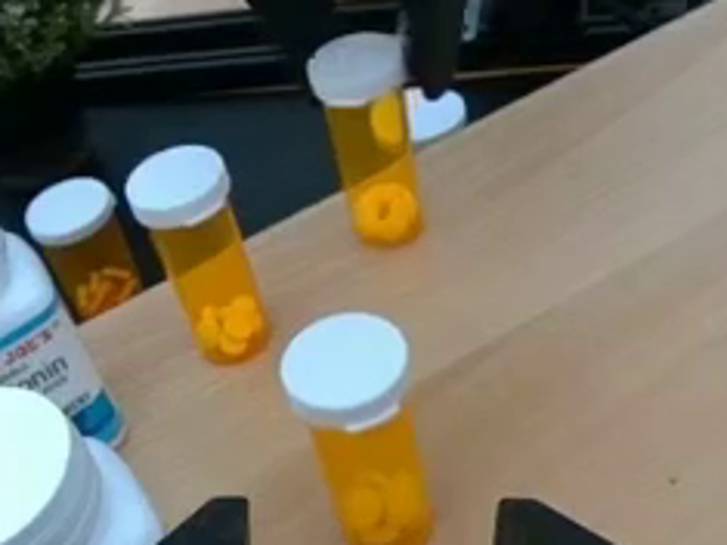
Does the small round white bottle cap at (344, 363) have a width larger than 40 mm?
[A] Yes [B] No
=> B
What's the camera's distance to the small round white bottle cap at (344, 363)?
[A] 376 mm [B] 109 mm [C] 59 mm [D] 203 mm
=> D
